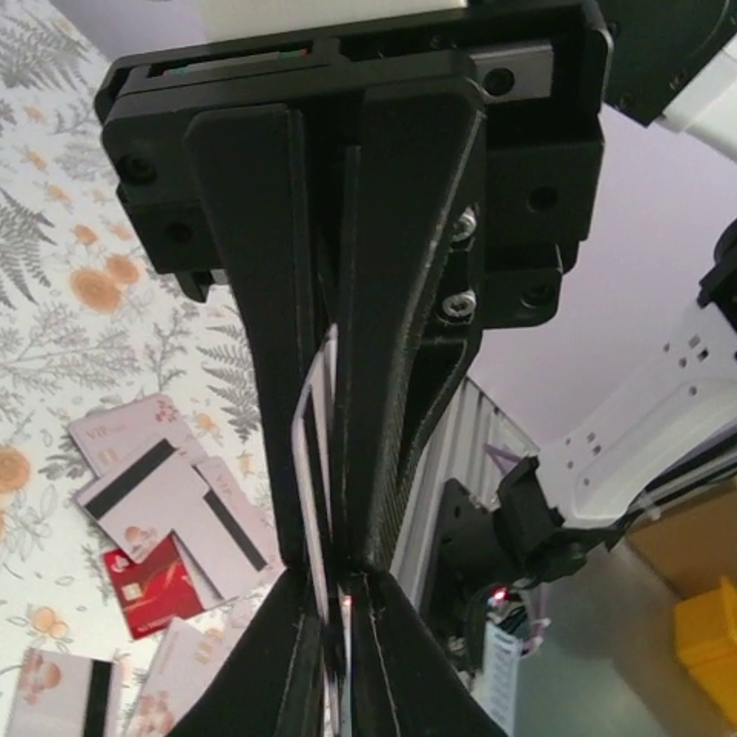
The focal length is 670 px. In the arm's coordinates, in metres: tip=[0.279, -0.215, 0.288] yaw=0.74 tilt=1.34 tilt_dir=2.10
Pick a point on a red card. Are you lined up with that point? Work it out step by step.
Red card: at (154, 582)
Where the gripper would land if lowered vertically: (339, 607)
Error right in the picture ≈ 0.095 m (measured parallel to the ground, though from here the point appears left of the landing spot)
Error up in the picture ≈ 0.161 m
Picture right, in the arm's axes = (cos(yaw), sin(yaw)) = (cos(0.74), sin(0.74)) = (0.738, 0.674)
Picture up, in the arm's axes = (-sin(yaw), cos(yaw)) = (-0.674, 0.738)
Move = error right · picture right + error up · picture up = 0.095 · (0.738, 0.674) + 0.161 · (-0.674, 0.738) = (-0.038, 0.183) m
Target = tip + move = (0.279, -0.215) + (-0.038, 0.183) = (0.241, -0.032) m
Distance to move = √((-0.038)² + 0.183²) = 0.187 m
Lined up (within 0.02 m)? 0.187 ≥ 0.02, so no
